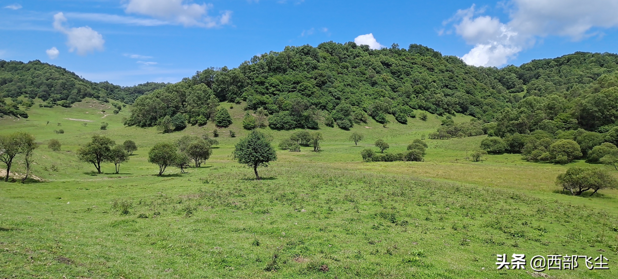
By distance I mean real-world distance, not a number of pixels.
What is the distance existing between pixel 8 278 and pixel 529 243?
26.9 metres

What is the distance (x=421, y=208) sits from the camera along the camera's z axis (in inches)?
1104

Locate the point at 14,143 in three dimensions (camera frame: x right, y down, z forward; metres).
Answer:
(-38.05, 0.49, 35.81)

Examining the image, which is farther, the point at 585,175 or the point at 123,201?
the point at 585,175

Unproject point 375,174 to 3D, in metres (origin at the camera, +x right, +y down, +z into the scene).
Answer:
(12.58, 6.63, 52.75)

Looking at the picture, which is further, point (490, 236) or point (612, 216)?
point (612, 216)

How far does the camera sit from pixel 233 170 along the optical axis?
58125 mm

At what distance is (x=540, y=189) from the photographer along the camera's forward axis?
42.8 meters

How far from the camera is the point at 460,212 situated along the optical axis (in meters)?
27.1

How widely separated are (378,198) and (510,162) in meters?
61.9

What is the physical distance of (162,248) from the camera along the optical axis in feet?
51.5

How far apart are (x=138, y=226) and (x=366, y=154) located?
6557 centimetres

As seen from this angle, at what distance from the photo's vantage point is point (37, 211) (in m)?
21.7

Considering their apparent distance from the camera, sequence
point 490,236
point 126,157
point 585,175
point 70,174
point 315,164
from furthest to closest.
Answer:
point 315,164 → point 126,157 → point 70,174 → point 585,175 → point 490,236

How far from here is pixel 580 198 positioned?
37.3 meters

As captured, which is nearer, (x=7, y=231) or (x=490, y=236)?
(x=7, y=231)

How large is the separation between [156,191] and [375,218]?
1081 inches

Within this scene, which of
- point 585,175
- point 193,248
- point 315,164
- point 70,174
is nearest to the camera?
point 193,248

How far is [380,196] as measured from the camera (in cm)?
3322

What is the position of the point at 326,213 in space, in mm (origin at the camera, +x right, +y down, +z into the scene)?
(1625, 6780, 25531)

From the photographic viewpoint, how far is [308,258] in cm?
1509

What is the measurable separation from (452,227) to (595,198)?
100 ft

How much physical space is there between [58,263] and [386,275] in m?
13.9
